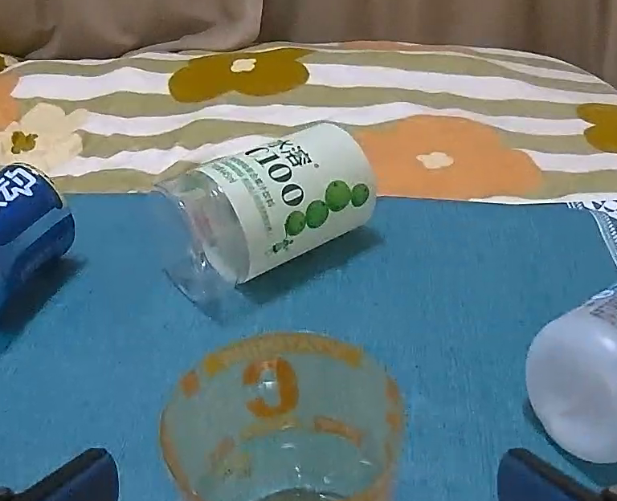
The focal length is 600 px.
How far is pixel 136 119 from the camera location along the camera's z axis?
1.006 meters

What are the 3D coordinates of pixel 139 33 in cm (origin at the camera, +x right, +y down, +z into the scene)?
(-41.1, -54.4, 137.3)

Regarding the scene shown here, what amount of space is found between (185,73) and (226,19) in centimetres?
25.4

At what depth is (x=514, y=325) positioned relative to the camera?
282 millimetres

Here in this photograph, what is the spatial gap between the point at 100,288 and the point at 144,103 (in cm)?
80.7

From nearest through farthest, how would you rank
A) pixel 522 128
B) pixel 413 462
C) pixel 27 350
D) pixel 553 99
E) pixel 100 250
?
pixel 413 462 → pixel 27 350 → pixel 100 250 → pixel 522 128 → pixel 553 99

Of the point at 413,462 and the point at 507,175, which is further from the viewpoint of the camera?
the point at 507,175

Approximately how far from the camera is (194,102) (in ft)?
3.375

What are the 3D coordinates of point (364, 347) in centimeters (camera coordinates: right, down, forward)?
(2.6, 4.4, 27.3)

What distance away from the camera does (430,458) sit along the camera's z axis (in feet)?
0.728

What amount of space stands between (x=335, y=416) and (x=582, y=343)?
0.096 meters

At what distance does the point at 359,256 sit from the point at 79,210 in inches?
7.62

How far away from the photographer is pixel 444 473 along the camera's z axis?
0.215 metres

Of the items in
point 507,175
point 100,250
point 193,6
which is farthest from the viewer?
point 193,6

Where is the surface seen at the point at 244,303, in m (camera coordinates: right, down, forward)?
(-0.032, 0.026, 0.301)

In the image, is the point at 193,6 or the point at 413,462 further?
the point at 193,6

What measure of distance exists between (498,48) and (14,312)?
4.221ft

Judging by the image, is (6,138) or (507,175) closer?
(507,175)

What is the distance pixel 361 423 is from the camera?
160 mm

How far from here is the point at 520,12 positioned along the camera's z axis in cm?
135.3

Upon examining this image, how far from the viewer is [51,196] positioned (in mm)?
307

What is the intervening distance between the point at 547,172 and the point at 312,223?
60.2 cm

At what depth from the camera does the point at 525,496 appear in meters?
0.114
